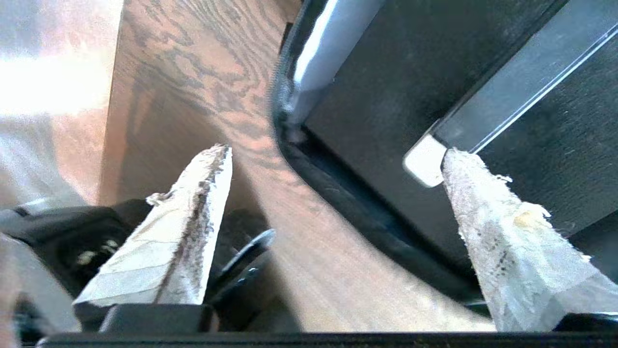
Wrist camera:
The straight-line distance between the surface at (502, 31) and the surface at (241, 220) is 37.5 cm.
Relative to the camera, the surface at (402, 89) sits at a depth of 29.9 cm.
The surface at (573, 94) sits 23.6 cm from the camera.
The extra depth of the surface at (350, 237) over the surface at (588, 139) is 14.7 cm.
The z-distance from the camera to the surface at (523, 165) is 27.0 cm.
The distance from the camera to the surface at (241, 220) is 45.7 cm.
